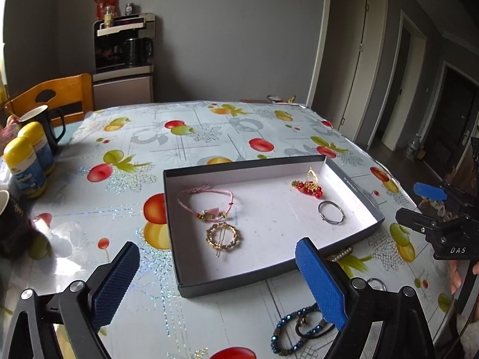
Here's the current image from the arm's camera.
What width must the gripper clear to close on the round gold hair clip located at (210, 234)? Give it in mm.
Something like 38 mm.
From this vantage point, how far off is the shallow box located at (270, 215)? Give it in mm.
Estimated at 277 mm.
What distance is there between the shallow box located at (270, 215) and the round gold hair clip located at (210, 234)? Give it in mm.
Best guess: 91 mm.
